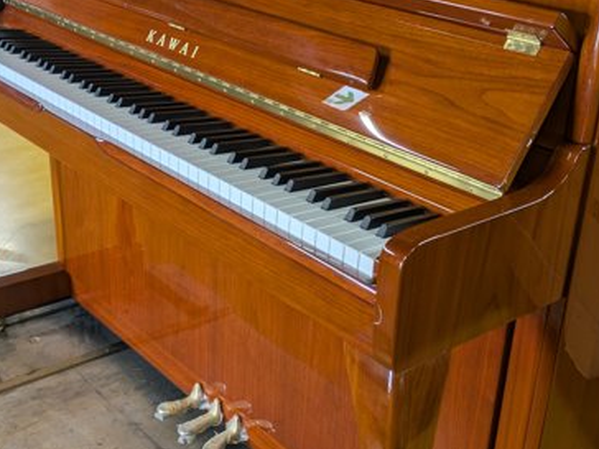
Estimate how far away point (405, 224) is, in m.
0.95
